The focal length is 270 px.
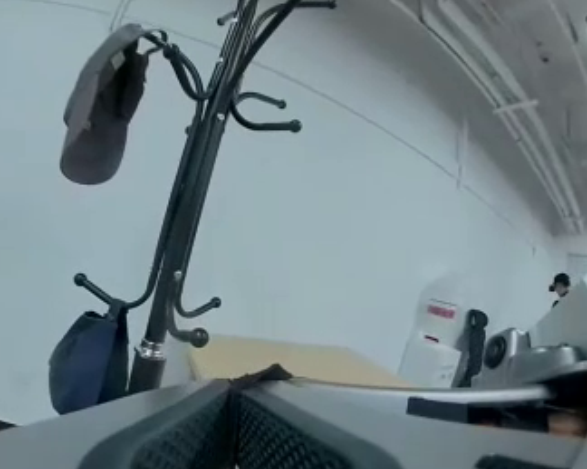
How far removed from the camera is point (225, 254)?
4.745 ft

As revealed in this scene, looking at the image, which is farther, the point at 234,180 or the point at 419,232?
the point at 419,232

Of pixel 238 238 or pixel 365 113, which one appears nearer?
pixel 238 238

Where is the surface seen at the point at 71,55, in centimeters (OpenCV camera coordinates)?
(-106.0, -94.9, 96.2)

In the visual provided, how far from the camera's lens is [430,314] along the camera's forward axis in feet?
8.204

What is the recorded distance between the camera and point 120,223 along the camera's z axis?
3.661ft

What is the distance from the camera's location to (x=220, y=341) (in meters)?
1.357

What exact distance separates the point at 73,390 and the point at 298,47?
211.9 cm

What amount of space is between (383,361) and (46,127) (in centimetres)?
287.3

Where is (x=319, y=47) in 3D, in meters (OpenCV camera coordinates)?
(0.237, -1.342, 1.816)

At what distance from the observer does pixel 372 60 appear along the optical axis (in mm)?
2111

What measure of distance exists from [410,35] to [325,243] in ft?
7.187

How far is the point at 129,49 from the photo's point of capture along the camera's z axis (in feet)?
1.313

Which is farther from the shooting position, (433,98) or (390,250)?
(433,98)

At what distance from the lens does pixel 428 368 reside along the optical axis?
89.40 inches

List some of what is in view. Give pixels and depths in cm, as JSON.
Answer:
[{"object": "umbrella", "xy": [87, 359], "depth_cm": 32.1}, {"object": "rack", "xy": [198, 167], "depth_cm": 41.6}, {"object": "dark cap", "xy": [102, 114], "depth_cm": 40.5}]

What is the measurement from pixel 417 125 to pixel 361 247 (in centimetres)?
133.2

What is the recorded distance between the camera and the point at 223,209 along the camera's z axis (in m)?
1.437
